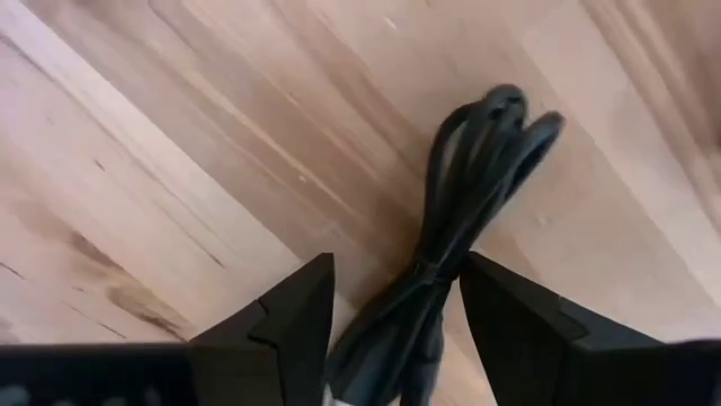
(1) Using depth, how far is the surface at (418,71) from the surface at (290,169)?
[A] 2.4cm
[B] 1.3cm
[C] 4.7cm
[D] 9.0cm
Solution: C
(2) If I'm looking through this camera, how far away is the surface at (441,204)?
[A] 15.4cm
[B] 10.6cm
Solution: B
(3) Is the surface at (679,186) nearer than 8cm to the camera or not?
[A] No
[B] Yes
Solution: A
